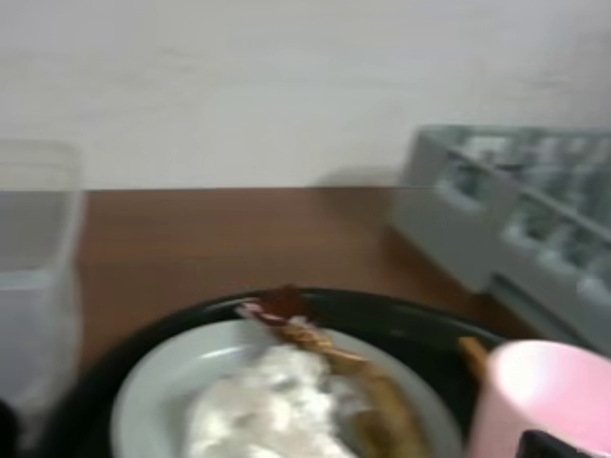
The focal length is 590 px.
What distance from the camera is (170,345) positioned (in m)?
0.35

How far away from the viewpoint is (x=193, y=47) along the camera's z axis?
1.915 feet

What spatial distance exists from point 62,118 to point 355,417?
41.3cm

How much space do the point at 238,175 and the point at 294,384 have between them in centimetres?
36.1

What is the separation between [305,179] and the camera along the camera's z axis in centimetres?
70.3

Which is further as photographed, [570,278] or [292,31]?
[292,31]

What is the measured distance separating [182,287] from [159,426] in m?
0.16

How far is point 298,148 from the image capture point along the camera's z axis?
0.68 m

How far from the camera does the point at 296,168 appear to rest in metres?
0.69

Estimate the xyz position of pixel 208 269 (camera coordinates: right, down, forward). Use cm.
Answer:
(-8.5, 3.5, 49.8)

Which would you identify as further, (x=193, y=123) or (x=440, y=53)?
(x=440, y=53)

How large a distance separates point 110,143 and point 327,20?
0.26 metres

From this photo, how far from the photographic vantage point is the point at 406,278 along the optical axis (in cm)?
54.4

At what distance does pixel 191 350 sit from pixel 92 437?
8.5 cm

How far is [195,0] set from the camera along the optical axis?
0.56 metres

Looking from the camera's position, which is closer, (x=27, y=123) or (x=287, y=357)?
(x=287, y=357)

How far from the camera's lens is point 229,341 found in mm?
378

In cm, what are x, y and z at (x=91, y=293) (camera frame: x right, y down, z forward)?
(-16.5, 4.9, 43.2)

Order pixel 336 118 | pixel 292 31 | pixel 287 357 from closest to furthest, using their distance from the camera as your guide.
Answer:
pixel 287 357 < pixel 292 31 < pixel 336 118

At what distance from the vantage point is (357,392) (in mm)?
352

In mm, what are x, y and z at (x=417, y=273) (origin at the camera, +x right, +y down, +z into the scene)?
(101, 42, 558)

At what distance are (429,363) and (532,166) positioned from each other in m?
0.37

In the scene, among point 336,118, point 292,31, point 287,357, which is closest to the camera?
point 287,357
